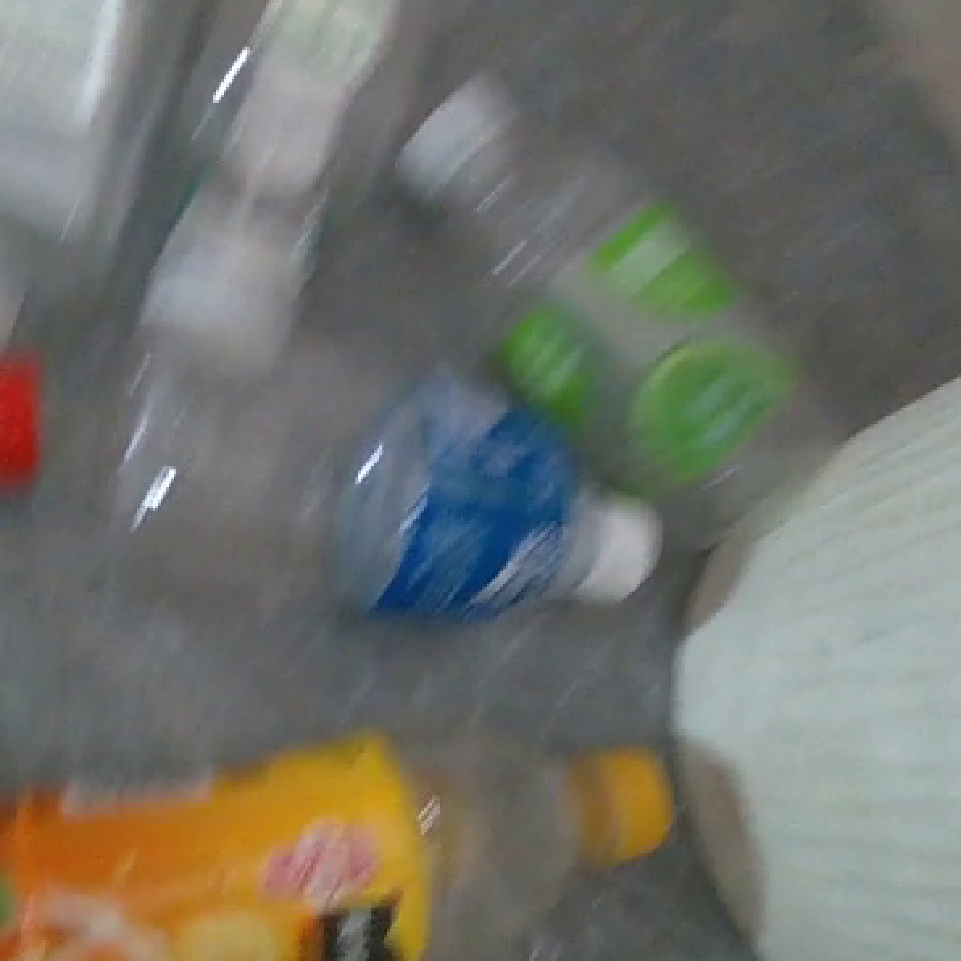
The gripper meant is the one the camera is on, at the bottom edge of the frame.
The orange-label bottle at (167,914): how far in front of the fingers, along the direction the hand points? 3.8in
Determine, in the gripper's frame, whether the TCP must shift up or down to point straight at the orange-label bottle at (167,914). down
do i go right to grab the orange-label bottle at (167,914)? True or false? false
